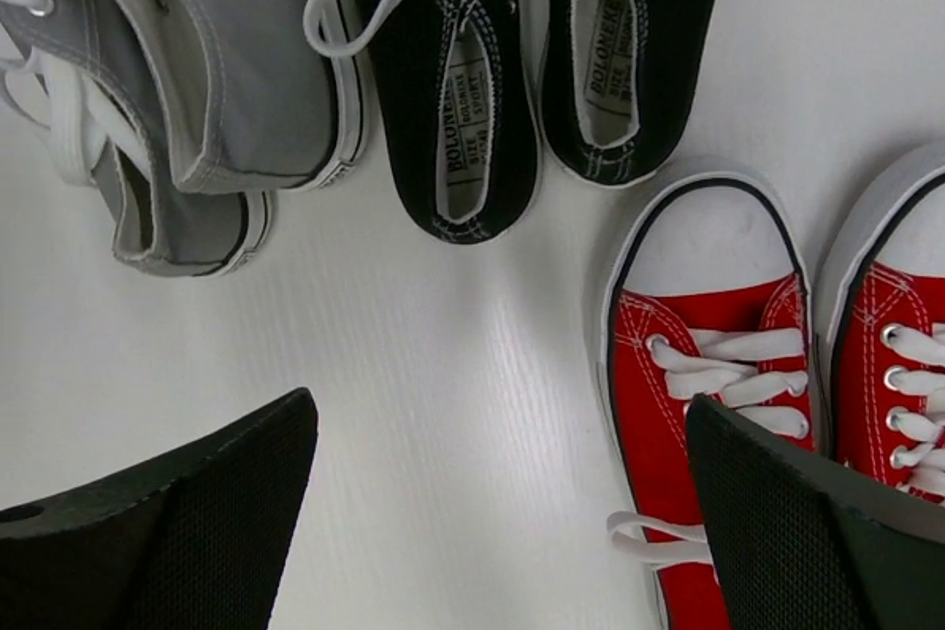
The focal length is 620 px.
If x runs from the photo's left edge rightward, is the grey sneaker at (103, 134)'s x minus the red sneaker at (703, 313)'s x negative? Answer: yes
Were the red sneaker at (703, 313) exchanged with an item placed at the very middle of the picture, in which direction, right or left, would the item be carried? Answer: right
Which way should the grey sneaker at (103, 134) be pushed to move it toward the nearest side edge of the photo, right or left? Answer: left
